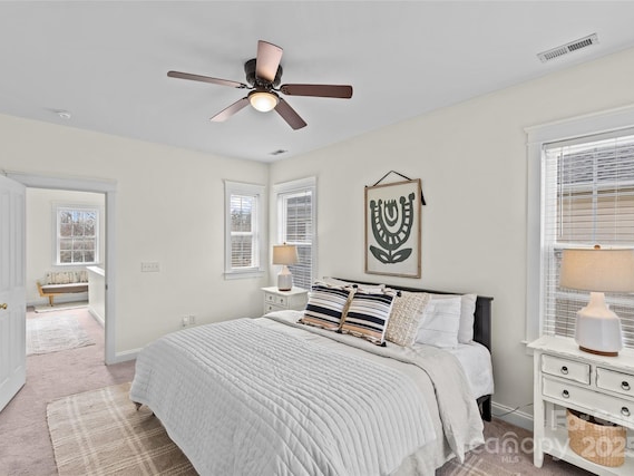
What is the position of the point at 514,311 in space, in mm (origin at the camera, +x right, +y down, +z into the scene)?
(1585, 592, 2754)

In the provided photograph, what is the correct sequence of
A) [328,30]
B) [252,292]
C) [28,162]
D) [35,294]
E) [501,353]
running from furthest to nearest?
[35,294] → [252,292] → [28,162] → [501,353] → [328,30]

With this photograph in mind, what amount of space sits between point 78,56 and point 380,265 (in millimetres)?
3169

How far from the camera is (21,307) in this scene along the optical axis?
10.8ft

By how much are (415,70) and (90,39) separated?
2170 millimetres

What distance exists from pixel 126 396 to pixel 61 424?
550mm

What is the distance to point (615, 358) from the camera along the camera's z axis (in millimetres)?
2021

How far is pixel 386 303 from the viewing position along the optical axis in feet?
9.26

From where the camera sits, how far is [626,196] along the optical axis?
90.1 inches

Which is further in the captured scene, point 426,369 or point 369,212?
point 369,212

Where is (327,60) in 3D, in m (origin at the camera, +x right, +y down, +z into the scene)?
(0.07, -1.22, 2.33)

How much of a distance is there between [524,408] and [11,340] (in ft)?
14.8

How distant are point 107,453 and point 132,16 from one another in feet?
9.18

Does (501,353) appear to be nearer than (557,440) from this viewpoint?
No

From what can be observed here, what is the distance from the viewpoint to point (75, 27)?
6.41 feet

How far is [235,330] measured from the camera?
2.92m

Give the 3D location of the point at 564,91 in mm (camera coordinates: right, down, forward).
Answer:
(1804, -1065, 2507)

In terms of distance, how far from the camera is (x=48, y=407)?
294 centimetres

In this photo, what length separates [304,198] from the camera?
485 cm

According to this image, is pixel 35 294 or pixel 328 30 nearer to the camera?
pixel 328 30

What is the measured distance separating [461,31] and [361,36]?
595 mm

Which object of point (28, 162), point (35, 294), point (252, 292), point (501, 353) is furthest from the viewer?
point (35, 294)

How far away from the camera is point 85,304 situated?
7.46 m
